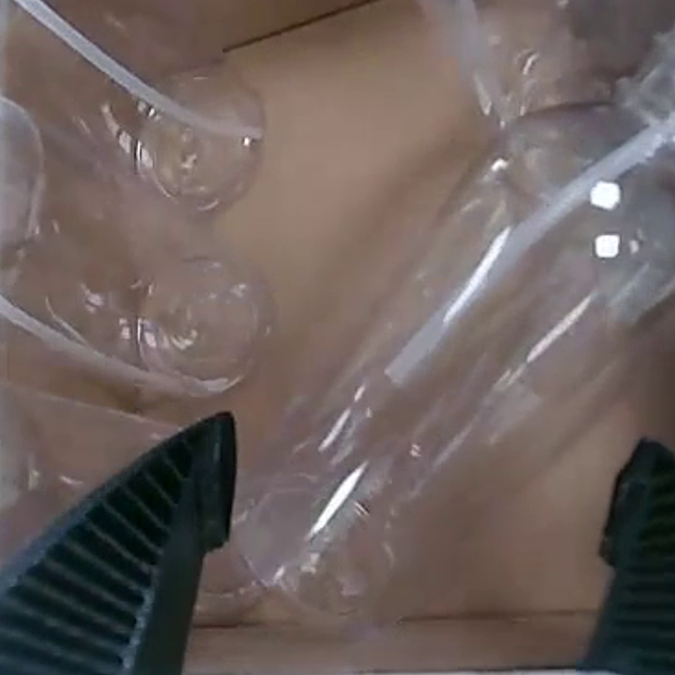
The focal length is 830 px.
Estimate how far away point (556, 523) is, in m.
0.171
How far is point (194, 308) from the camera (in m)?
0.218
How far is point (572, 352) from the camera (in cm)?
17.7
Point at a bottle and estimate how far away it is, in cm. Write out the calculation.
Position in the image: (368, 438)
Edges: (435, 227), (608, 398)
Apparent size = sqrt((608 - 435)^2 + (398 - 227)^2) = 243 px
Real size ≈ 5.5 cm
Depth = focal length * real size / apparent size = 830 * 5.5 / 243 = 18.8 cm
